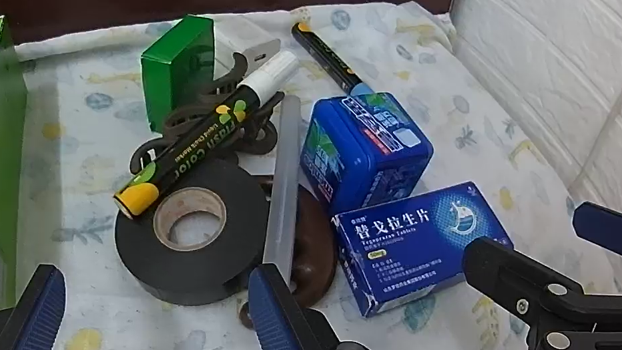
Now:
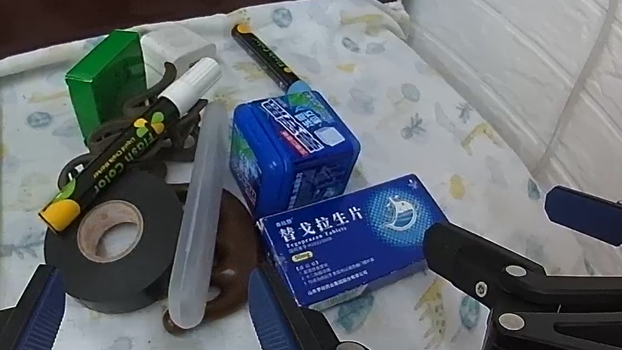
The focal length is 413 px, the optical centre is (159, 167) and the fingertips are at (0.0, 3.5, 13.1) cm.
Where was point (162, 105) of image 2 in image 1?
[244, 93]
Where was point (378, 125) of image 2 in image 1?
[433, 133]
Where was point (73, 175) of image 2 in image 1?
[146, 159]
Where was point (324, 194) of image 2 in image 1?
[395, 194]
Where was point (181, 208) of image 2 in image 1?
[266, 199]
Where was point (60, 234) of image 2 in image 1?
[135, 219]
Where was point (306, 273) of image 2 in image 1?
[381, 270]
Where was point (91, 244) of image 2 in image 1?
[166, 231]
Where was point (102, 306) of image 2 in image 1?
[176, 297]
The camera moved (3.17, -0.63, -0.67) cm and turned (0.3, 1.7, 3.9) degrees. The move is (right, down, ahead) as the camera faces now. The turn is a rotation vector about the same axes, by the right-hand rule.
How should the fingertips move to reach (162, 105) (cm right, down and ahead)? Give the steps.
In image 1: (244, 93)
Lens distortion: small
Corrected for the turn = (244, 93) rotated by (-0.3, -1.7, -3.9) degrees = (226, 90)
Disparity in x = 226 - 162 = 64 px
Pixels from centre = 226 - 159 = 67 px
Depth = (focal length * move right - pixels from centre * move ahead) / disparity = (413 * 3.17 - 67 * (-0.67)) / 64 = (1309.21 - (-44.89)) / 64 = 1354.1 / 64 = 21.2 cm
Right of the camera = (x - centre x) * depth / focal length = (162 - 159) * 21.2 / 413 = 0.2 cm
Down from the camera = (y - centre y) * depth / focal length = (105 - 167) * 21.2 / 413 = -3.2 cm
Offset = (right, down, depth) - fingertips = (0.2, -3.2, 21.2) - (0.0, 3.5, 13.1) = (0.2, -6.7, 8.1) cm
Between the fingers? no
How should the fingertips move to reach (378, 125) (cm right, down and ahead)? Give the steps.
In image 1: (433, 133)
Lens distortion: too large to triangulate
Estimated depth: about 25.0 cm
Right of the camera: about 14.8 cm
Down from the camera: about -2.8 cm
Offset = (right, down, depth) - fingertips = (14.8, -2.8, 25.0) - (0.0, 3.5, 13.1) = (14.8, -6.3, 11.9) cm
Between the fingers? no
